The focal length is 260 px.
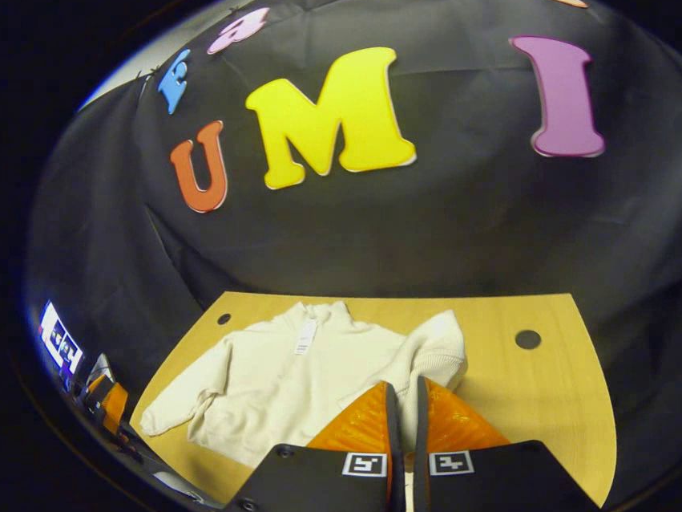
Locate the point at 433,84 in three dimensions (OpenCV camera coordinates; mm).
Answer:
(134, -348, 338)

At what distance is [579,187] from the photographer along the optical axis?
31.1 centimetres

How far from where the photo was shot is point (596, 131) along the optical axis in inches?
9.10

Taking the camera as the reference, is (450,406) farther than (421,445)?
Yes

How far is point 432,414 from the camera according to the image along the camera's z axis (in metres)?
0.09

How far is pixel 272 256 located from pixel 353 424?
0.68 metres

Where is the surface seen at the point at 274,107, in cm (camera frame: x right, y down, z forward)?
(-17.1, -36.5, 46.6)

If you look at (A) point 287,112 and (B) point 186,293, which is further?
(B) point 186,293

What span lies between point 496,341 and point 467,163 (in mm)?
396

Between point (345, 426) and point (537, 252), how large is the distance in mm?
540

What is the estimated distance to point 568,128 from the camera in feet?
0.86

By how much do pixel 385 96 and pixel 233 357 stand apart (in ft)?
2.40

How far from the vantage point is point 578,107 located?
0.753 ft

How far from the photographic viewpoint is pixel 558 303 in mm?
423

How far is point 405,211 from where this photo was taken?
0.50 metres

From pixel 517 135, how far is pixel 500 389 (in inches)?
20.03

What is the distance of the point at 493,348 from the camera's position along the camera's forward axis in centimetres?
40.0

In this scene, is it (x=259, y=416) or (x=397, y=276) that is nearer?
(x=259, y=416)

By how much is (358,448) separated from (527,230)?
20.39 inches

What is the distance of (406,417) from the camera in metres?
0.09

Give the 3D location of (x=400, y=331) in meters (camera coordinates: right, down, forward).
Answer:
(0.124, 0.187, 0.525)

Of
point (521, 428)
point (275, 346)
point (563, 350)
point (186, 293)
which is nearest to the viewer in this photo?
point (521, 428)

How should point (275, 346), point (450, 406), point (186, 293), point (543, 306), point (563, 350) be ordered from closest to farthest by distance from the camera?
point (450, 406)
point (563, 350)
point (543, 306)
point (275, 346)
point (186, 293)
